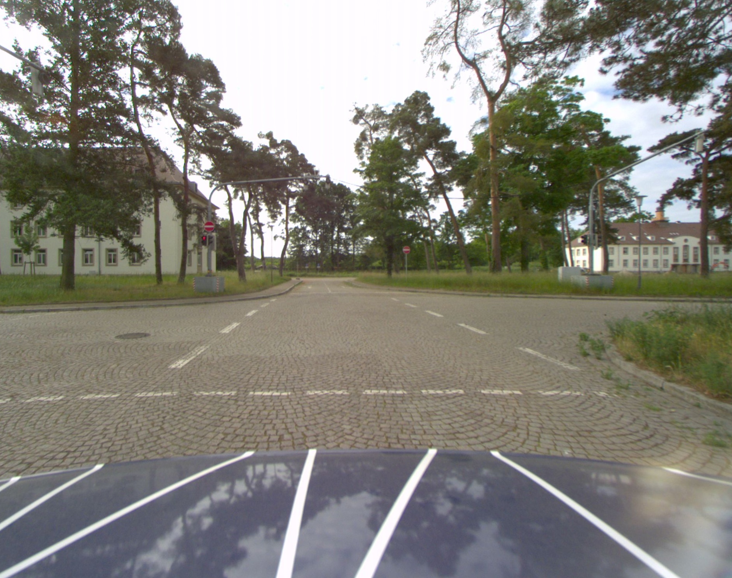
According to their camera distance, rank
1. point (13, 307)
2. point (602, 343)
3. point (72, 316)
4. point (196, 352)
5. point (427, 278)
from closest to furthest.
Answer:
point (196, 352), point (602, 343), point (72, 316), point (13, 307), point (427, 278)

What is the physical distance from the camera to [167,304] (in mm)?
15154

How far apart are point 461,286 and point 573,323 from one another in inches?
543

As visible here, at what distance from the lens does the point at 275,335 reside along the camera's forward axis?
877 cm

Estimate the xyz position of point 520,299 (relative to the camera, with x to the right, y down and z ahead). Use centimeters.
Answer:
(852, 55, 2179)

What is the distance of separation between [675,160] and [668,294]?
1741cm

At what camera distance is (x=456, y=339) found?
8860mm

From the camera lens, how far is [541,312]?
14788mm

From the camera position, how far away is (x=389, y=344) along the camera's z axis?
8.06 metres

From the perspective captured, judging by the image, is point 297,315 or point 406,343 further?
point 297,315

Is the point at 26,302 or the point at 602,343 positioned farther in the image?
the point at 26,302

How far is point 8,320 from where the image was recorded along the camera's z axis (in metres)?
10.4

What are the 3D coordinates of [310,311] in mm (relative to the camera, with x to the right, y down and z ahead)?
(-2212, 848, 13400)

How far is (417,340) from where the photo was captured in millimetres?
8553

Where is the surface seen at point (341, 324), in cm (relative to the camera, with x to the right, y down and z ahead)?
(-82, 104, 1057)

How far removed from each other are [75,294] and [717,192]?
145 ft

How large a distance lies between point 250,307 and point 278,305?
1225mm

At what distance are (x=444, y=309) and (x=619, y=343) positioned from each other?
26.1 ft

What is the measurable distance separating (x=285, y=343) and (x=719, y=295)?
77.8 ft

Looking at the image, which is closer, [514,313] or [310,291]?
[514,313]

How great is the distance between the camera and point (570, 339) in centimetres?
938

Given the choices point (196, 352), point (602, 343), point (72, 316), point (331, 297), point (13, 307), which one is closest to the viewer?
point (196, 352)

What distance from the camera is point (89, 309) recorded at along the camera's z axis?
12.8 meters
